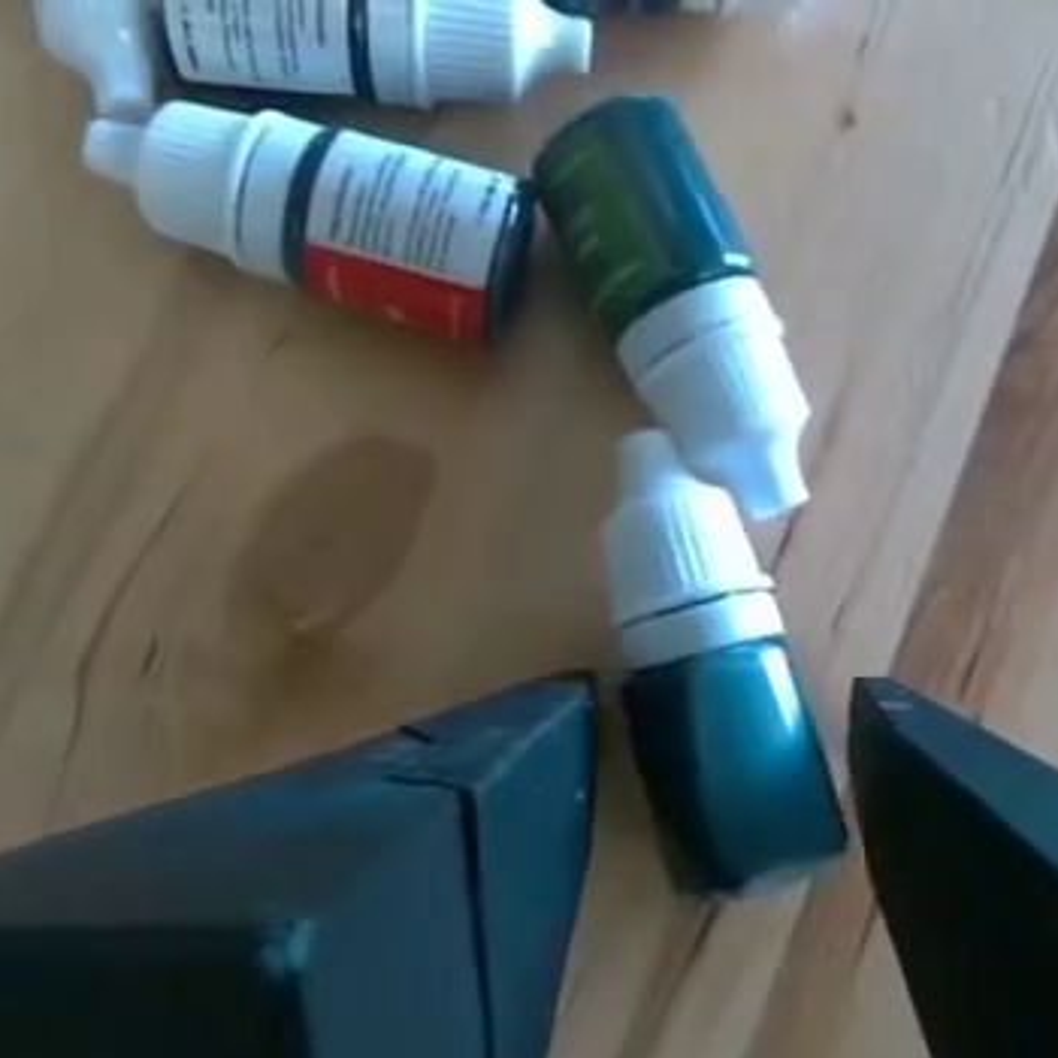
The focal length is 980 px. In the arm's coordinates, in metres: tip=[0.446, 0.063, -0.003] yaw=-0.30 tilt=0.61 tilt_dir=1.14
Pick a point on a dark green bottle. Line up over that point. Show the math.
Dark green bottle: pixel (720, 711)
Spot straight below the gripper: (737, 714)
Offset right in the image ≈ -0.004 m
Offset up in the image ≈ -0.001 m
Image right, in the arm's axes = (cos(yaw), sin(yaw)) = (cos(-0.30), sin(-0.30)) = (0.955, -0.296)
Image up, in the arm's axes = (-sin(yaw), cos(yaw)) = (0.296, 0.955)
Move = offset right · image right + offset up · image up = -0.004 · (0.955, -0.296) + (-0.001) · (0.296, 0.955) = (-0.004, 0.000) m
New position = tip + move = (0.446, 0.063) + (-0.004, 0.000) = (0.442, 0.063) m
Length of the move = √((-0.004)² + 0.000²) = 0.004 m
Lined up before the move (within 0.02 m)? 0.004 < 0.02, so yes
